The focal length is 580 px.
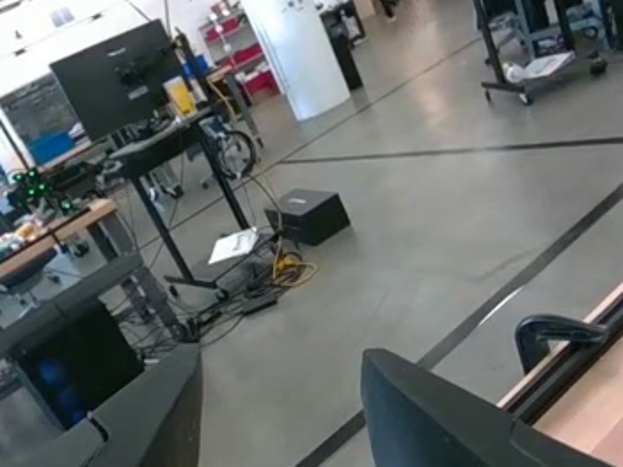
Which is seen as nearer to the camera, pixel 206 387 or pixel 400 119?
pixel 206 387

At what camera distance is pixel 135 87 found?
2897 mm

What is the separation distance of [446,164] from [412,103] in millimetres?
1665

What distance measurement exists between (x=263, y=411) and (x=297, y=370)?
9.37 inches

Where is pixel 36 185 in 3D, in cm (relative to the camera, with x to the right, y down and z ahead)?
(-144.7, -25.6, 287.6)

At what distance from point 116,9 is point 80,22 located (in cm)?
35.2

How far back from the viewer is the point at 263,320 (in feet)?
9.21

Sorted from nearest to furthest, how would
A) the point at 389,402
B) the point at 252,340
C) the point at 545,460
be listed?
the point at 545,460 → the point at 389,402 → the point at 252,340

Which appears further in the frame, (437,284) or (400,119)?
(400,119)

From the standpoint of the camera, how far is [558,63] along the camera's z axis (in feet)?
13.02

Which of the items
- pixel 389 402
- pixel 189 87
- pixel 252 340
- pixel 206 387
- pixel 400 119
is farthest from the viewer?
pixel 400 119

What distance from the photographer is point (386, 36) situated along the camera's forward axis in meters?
6.67

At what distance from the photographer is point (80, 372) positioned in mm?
2439

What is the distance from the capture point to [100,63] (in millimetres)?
2783

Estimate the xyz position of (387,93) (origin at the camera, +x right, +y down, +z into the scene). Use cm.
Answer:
(70.2, -133.5, 575.9)

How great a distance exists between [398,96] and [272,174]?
4.934ft

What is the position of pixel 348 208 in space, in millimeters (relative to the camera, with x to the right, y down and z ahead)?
(216, -149, 3665)

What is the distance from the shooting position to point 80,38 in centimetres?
491.0

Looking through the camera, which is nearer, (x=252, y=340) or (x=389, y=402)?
(x=389, y=402)

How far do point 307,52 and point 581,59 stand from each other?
96.73 inches

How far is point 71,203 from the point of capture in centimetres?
286.6

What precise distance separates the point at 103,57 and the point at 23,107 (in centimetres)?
220.1

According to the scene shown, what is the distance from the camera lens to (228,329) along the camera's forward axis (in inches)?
112.99
